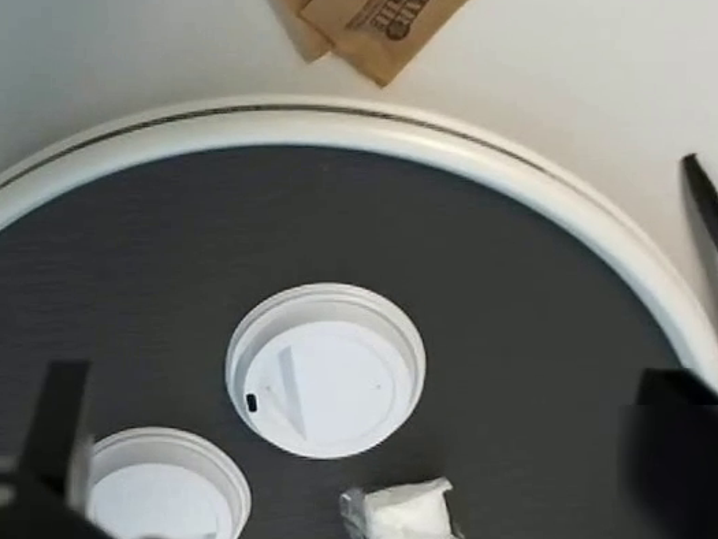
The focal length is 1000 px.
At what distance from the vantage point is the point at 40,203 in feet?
1.36

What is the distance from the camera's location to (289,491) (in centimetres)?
50.5

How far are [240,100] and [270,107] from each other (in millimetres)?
13

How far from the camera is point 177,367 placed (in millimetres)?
466

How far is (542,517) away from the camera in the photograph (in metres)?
0.52

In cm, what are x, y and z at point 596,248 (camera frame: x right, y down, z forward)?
(9.8, -0.9, 45.3)

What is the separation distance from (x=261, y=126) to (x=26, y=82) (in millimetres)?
103

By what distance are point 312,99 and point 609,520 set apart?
0.853ft

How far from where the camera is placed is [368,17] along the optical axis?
0.41 m

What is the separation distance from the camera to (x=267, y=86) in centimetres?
42.3

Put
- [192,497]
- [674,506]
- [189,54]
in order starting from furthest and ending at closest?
[192,497]
[189,54]
[674,506]

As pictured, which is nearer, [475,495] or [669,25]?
[669,25]

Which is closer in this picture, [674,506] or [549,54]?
[674,506]

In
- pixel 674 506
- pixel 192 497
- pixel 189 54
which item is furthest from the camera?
pixel 192 497

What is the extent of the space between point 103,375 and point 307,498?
0.12 m

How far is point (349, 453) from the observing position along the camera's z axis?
483 mm

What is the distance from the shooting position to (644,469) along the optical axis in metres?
0.17

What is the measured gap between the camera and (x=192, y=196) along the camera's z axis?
1.404 ft

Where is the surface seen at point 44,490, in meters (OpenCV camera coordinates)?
(-0.036, 0.026, 0.112)

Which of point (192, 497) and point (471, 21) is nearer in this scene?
point (471, 21)

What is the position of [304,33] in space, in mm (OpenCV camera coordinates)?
(-23, -96, 413)

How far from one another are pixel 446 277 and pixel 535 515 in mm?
142

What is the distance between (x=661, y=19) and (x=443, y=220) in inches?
4.46
